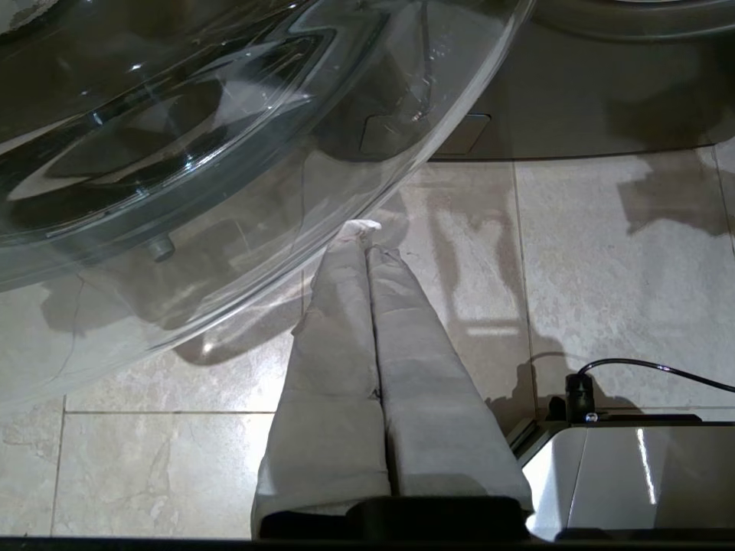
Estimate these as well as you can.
Q: How far is point (554, 237) from where the picture was taken? Measure in inches. Reply in plain English.
A: Point (554, 237) appears at a camera distance of 32.6 inches.
Q: Tell me the distance between the camera and point (125, 386). Measure in inches. Reply in plain English.
A: Point (125, 386) is at a depth of 28.2 inches.
Q: Give the depth of point (109, 497) relative to the camera. Measure in inches. Reply in plain English.
A: The camera is separated from point (109, 497) by 26.7 inches.
Q: how about point (560, 208), is it farther than 14 inches from the camera
Return a boolean.
A: True
Q: Point (152, 396) — depth? Measure in inches. Reply in plain English.
A: The depth of point (152, 396) is 28.2 inches.
Q: distance point (125, 386) and point (109, 497)
Measure in inches. Reply in plain English.
A: The actual distance between point (125, 386) and point (109, 497) is close to 6.3 inches.
Q: Compute the depth of point (220, 394) in camera coordinates. Measure in inches. Reply in plain English.
A: The scene depth at point (220, 394) is 28.6 inches.
